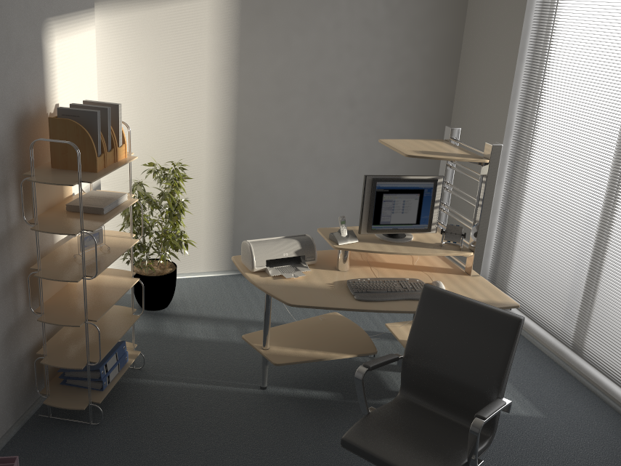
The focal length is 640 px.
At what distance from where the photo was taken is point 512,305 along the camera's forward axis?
143 inches

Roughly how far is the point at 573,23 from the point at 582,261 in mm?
1669

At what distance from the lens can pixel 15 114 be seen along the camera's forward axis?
313 cm

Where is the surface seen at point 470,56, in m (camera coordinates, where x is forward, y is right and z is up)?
(5.38, 1.35, 1.49)

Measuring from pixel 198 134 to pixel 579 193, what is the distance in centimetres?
284

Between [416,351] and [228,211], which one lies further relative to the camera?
[228,211]

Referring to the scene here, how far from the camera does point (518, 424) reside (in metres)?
3.83

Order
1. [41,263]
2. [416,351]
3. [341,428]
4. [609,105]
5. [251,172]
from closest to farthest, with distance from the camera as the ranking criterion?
[416,351] → [41,263] → [341,428] → [609,105] → [251,172]

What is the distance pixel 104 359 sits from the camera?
3683 millimetres

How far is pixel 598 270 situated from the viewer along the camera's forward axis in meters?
4.21

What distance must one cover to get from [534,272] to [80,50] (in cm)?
348

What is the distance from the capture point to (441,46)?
543 cm

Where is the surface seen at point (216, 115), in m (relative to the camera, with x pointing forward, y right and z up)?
(5.04, -0.74, 0.92)

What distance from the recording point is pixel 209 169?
5170mm

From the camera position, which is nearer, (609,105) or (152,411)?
(152,411)

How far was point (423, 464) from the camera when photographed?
262cm

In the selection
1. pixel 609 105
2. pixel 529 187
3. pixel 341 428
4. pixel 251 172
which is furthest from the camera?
pixel 251 172

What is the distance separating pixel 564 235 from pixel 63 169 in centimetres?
330

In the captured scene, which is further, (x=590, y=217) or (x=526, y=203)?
(x=526, y=203)

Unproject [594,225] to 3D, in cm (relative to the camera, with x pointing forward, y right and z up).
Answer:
(424, 188, 5)

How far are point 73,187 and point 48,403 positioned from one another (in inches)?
47.8

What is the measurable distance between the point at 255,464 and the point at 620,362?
2406 mm

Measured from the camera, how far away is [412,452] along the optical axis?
2686 millimetres
